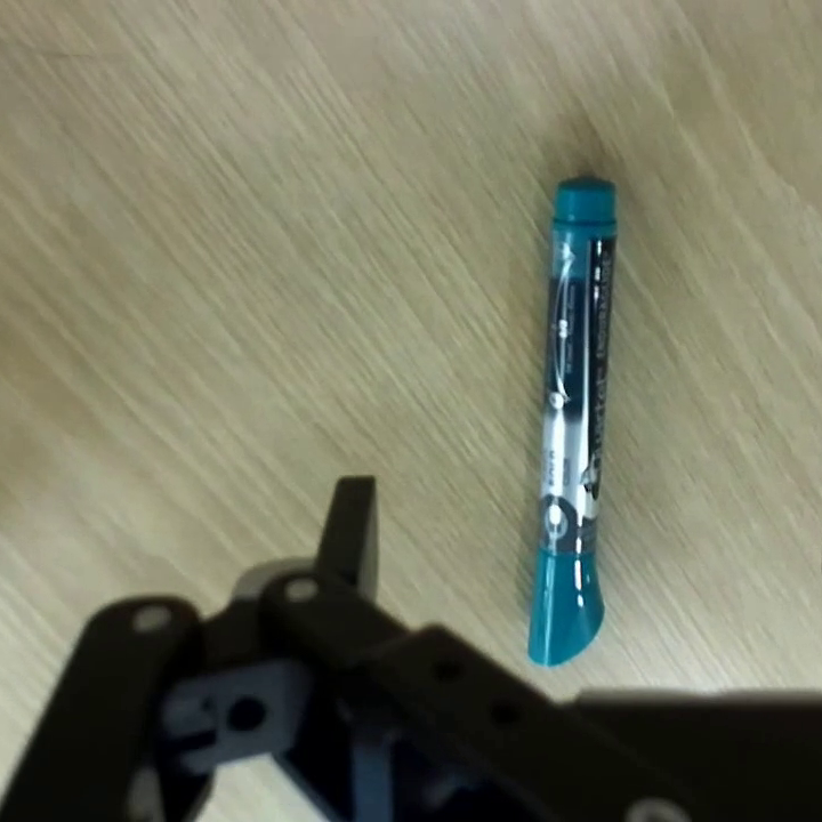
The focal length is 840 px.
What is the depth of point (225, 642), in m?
0.112
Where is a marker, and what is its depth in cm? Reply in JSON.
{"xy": [586, 230], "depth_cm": 19.2}
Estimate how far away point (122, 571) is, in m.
0.256
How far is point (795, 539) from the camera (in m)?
0.238
